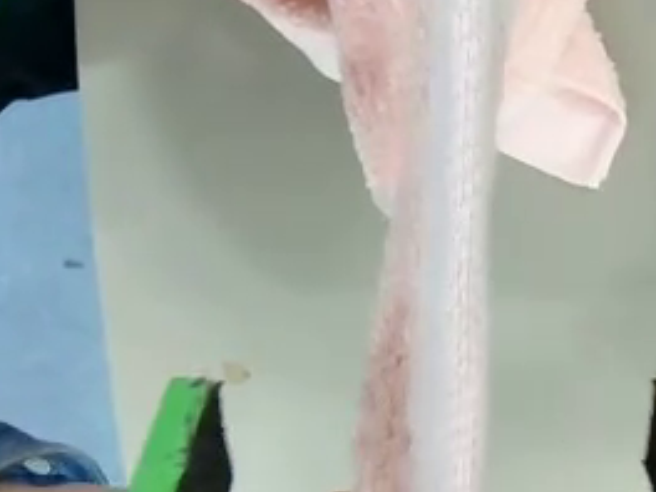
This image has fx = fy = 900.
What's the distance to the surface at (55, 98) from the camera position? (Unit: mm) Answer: 1600 millimeters
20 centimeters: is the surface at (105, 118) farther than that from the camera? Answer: yep
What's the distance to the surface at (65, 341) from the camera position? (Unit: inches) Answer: 71.0 inches
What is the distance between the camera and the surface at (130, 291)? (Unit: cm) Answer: 60.0 centimeters
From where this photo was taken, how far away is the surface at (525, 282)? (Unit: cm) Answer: 50.2 centimeters
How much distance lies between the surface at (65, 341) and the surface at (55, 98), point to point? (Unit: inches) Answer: 20.0 inches
